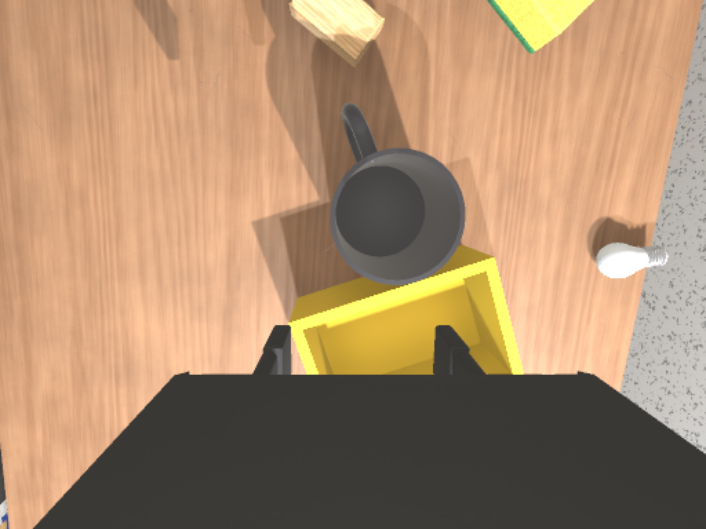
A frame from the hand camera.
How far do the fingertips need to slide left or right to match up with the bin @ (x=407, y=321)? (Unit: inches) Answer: Right: 2 in
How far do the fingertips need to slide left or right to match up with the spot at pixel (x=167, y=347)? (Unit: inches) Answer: Left: 6 in
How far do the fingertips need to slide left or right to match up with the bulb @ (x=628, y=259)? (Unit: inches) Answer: Right: 8 in
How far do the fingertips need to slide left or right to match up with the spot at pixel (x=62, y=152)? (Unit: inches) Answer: Left: 9 in
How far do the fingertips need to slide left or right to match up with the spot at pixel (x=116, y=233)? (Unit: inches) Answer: Left: 7 in
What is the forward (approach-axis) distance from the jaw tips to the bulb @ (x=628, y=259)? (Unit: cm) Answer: 13 cm
